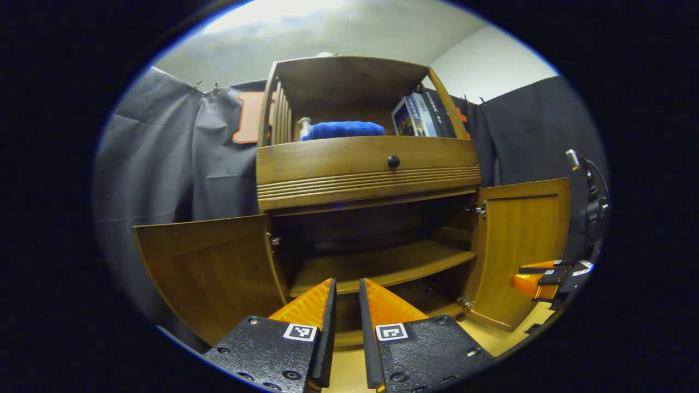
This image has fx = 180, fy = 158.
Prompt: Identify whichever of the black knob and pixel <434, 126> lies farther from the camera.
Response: pixel <434, 126>

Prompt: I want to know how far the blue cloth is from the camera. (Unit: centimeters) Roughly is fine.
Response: 37

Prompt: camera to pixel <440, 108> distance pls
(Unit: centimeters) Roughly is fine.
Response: 48

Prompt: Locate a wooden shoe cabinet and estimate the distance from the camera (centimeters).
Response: <366, 168>, 34 centimeters

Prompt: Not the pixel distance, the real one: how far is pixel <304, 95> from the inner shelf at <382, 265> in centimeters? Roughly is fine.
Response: 82

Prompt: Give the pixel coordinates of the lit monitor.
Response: Can't see any lit monitor.

